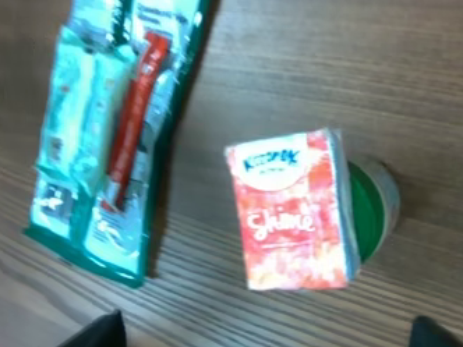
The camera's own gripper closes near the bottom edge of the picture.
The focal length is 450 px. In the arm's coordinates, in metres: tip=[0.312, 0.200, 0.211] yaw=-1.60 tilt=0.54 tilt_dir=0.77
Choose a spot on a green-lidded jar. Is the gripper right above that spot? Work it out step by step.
Green-lidded jar: pixel (374, 194)
Where the gripper would land: (384, 222)
Gap right in the image ≈ -0.005 m
Gap up in the image ≈ 0.015 m
Image right, in the arm's axes = (cos(yaw), sin(yaw)) = (cos(-1.60), sin(-1.60)) = (-0.029, -1.000)
Image up, in the arm's axes = (-sin(yaw), cos(yaw)) = (1.000, -0.029)
Move = gap right · image right + gap up · image up = -0.005 · (-0.029, -1.000) + 0.015 · (1.000, -0.029) = (0.015, 0.005) m
Target = tip + move = (0.312, 0.200) + (0.015, 0.005) = (0.327, 0.205) m
Length of the move = √(0.015² + 0.005²) = 0.016 m
Lined up (within 0.02 m)? 0.016 < 0.02, so yes
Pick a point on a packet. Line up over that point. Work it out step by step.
Packet: pixel (287, 167)
Where the gripper would land: (384, 222)
Gap right in the image ≈ -0.038 m
Gap up in the image ≈ 0.030 m
Image right, in the arm's axes = (cos(yaw), sin(yaw)) = (cos(-1.60), sin(-1.60)) = (-0.029, -1.000)
Image up, in the arm's axes = (-sin(yaw), cos(yaw)) = (1.000, -0.029)
Move = gap right · image right + gap up · image up = -0.038 · (-0.029, -1.000) + 0.030 · (1.000, -0.029) = (0.031, 0.037) m
Target = tip + move = (0.312, 0.200) + (0.031, 0.037) = (0.343, 0.237) m
Length of the move = √(0.031² + 0.037²) = 0.048 m
Lined up before the move (within 0.02 m)? 0.048 ≥ 0.02, so no
